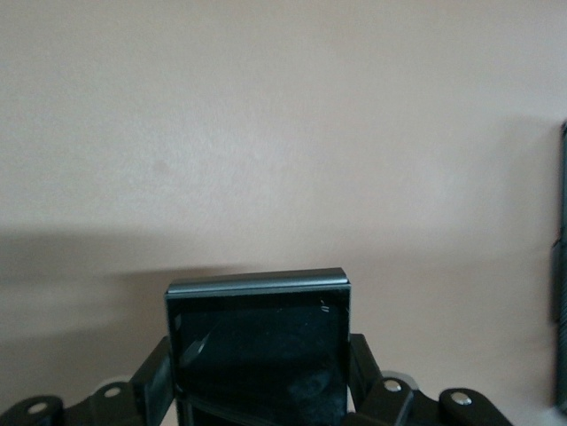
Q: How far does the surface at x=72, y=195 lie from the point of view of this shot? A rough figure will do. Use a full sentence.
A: The surface at x=72, y=195 has a depth from the camera of 196 millimetres.
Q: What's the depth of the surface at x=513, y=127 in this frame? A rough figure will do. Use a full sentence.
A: Seen from the camera, the surface at x=513, y=127 lies at a depth of 348 millimetres.
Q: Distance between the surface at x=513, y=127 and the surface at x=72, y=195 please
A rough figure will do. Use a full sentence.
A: The vector from the surface at x=513, y=127 to the surface at x=72, y=195 has a length of 395 millimetres.
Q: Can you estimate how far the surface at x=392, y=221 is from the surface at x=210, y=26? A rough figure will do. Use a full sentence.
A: The surface at x=210, y=26 and the surface at x=392, y=221 are 201 millimetres apart.
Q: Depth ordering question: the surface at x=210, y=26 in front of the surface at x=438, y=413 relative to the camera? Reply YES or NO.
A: NO
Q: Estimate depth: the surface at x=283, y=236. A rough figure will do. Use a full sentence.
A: Measured from the camera, the surface at x=283, y=236 is 249 millimetres away.
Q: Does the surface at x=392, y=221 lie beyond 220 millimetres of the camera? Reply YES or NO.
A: YES
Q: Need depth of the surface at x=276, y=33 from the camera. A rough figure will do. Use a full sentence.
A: From where the picture was taken, the surface at x=276, y=33 is about 243 millimetres away.
